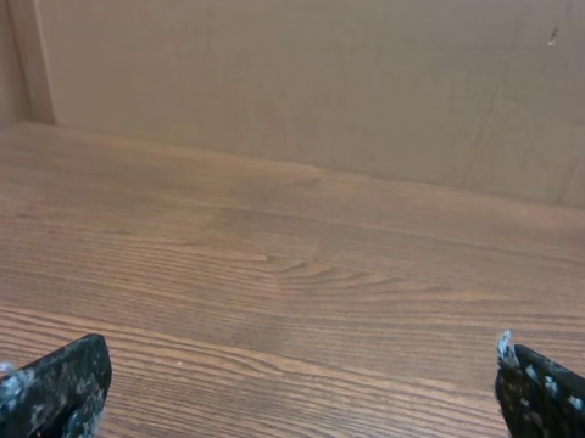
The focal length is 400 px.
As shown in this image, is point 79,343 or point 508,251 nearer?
point 79,343

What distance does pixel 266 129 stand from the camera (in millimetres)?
608

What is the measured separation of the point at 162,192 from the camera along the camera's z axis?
19.91 inches

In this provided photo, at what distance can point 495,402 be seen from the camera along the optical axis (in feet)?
0.91

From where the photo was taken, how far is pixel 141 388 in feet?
0.88

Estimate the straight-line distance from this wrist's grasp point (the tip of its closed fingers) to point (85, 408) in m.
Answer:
0.05

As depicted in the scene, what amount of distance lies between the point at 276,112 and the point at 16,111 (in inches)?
17.14

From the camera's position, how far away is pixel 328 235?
1.484 ft

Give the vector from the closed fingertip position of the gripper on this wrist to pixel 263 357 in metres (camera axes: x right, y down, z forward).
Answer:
(-0.025, 0.070, 0.203)

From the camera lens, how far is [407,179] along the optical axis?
23.88 inches

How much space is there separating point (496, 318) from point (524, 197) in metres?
0.31

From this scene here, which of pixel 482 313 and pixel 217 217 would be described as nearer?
pixel 482 313

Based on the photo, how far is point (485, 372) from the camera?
11.78 inches

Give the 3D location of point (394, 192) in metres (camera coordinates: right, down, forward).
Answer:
(0.147, -0.038, 0.564)

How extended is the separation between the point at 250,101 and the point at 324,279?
1.069 feet

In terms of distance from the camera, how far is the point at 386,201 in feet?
1.77

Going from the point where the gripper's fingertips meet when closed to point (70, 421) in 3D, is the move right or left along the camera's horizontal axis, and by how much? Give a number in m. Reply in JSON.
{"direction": "left", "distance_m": 0.050}

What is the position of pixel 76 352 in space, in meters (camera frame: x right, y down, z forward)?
(-0.045, 0.028, 0.084)

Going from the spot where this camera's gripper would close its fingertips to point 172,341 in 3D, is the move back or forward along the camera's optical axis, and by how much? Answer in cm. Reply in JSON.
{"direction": "forward", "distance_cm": 21.0}

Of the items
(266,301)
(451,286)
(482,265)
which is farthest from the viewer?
(482,265)

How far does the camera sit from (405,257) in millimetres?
426

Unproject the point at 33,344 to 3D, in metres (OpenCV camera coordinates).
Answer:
(-0.188, 0.092, 0.293)

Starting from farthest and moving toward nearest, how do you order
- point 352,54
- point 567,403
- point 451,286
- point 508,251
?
point 352,54 > point 508,251 > point 451,286 > point 567,403

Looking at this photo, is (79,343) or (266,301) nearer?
(79,343)

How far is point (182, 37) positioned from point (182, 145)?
161 mm

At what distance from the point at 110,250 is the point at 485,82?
50.6 centimetres

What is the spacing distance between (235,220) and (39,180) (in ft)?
0.85
